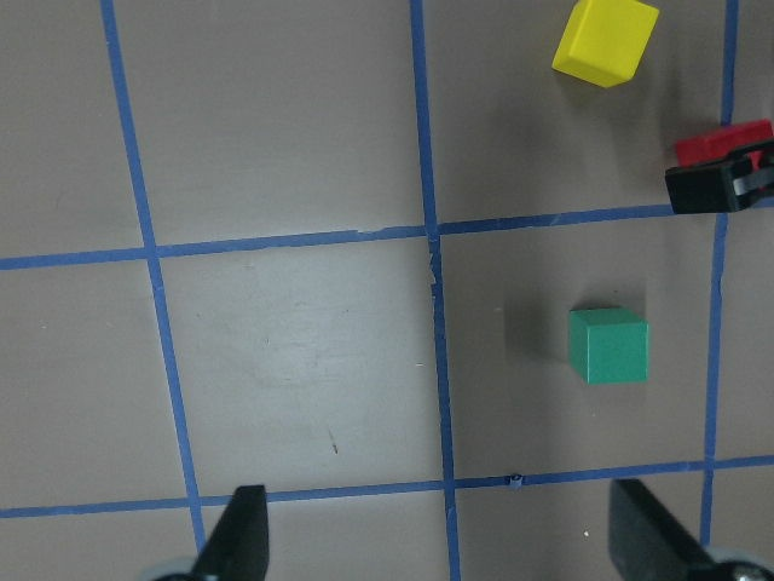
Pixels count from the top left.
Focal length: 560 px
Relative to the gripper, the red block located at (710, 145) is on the right.
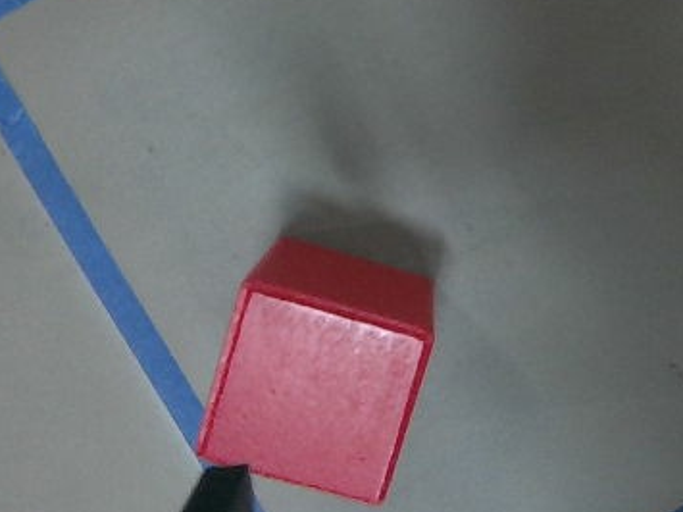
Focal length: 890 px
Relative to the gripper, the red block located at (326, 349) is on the left.
